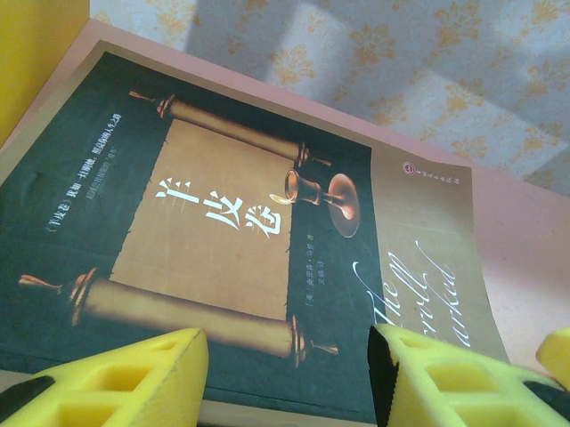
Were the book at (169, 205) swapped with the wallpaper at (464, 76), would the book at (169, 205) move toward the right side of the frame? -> Yes.
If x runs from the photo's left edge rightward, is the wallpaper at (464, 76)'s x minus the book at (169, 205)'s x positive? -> Yes.
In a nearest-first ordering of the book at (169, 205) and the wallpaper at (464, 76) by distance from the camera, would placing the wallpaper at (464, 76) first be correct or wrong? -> Wrong.
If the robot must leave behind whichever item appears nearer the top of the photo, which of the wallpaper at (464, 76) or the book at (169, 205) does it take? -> The book.
